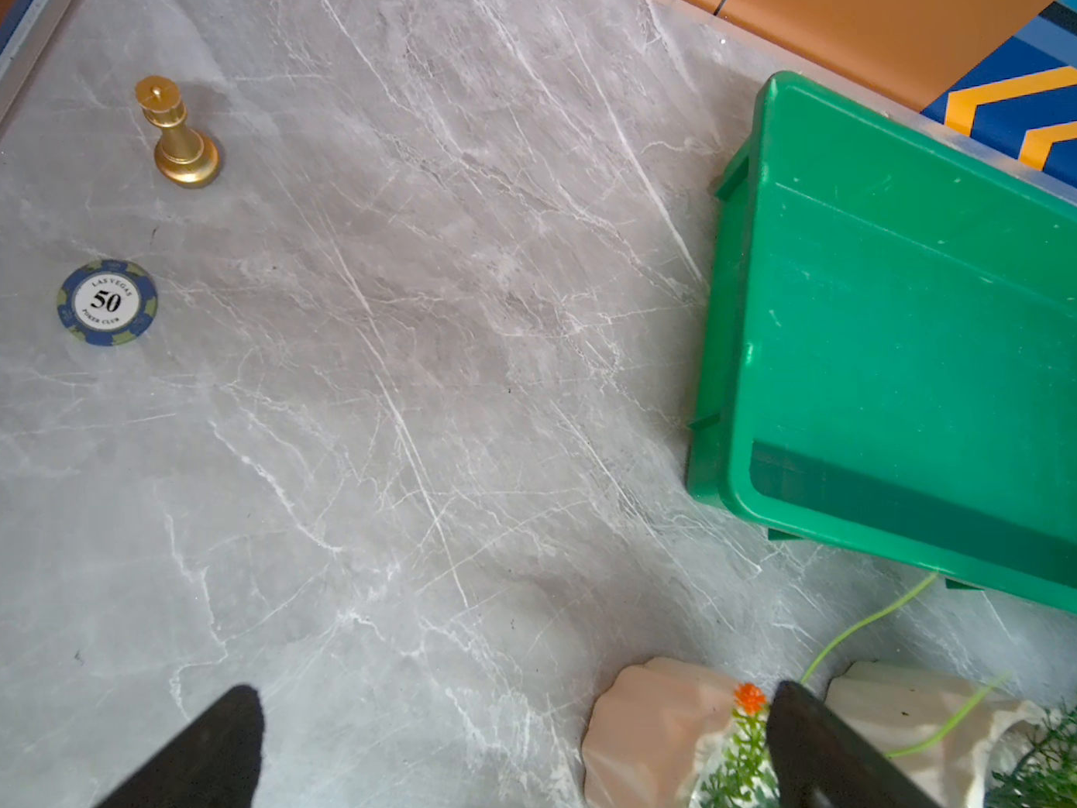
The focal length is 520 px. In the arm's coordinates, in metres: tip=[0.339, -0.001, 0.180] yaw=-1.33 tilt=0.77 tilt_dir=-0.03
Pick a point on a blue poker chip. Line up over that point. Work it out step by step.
Blue poker chip: at (104, 301)
Spot straight below the gripper: (432, 625)
Offset right in the image ≈ -0.158 m
Offset up in the image ≈ 0.140 m
Image right, in the arm's axes = (cos(yaw), sin(yaw)) = (cos(-1.33), sin(-1.33)) = (0.238, -0.971)
Image up, in the arm's axes = (-sin(yaw), cos(yaw)) = (0.971, 0.238)
Move = offset right × image right + offset up × image up = -0.158 × (0.238, -0.971) + 0.140 × (0.971, 0.238) = (0.098, 0.187) m
New position = tip + move = (0.339, -0.001) + (0.098, 0.187) = (0.437, 0.186) m
Distance to move = √(0.098² + 0.187²) = 0.211 m
Lined up to begin with (within 0.02 m)? 0.211 ≥ 0.02, so no
